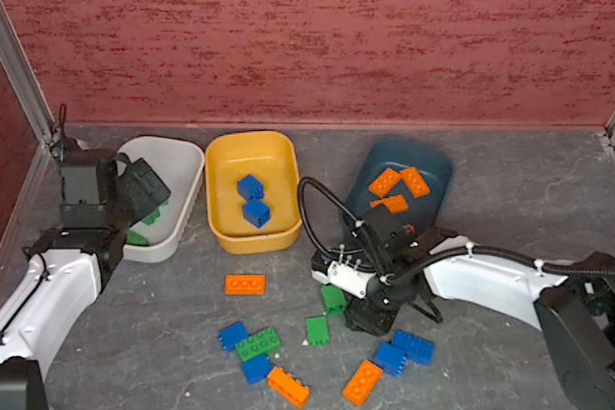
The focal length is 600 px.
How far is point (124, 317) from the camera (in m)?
0.967
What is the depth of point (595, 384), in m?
0.519
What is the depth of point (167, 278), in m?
1.014
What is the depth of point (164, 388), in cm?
89.3
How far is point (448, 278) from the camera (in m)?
0.674
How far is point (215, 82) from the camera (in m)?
1.187
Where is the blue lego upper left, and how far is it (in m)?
(250, 187), 1.117 m
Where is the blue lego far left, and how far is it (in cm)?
(235, 333), 94.7 cm
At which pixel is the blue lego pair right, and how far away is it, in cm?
(391, 357), 90.9 cm
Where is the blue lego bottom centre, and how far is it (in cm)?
(257, 213), 107.2 cm
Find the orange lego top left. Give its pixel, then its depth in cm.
(234, 284), 99.6 cm
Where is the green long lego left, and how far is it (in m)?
(264, 343), 0.922 m
